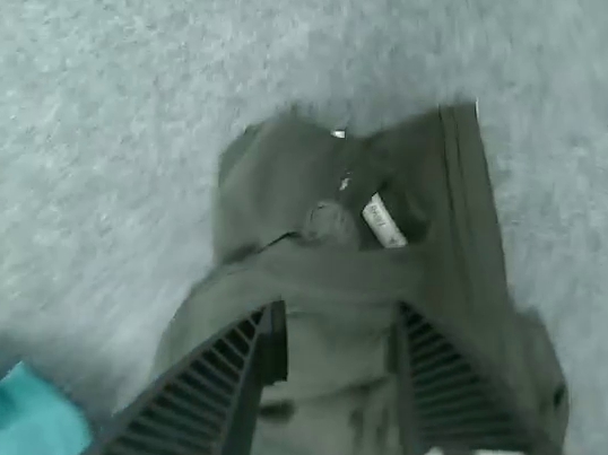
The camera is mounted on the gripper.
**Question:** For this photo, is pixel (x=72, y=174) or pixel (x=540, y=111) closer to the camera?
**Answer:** pixel (x=540, y=111)

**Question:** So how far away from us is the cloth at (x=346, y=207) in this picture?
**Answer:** 23.1 cm

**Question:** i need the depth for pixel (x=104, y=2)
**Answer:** 31.1 cm

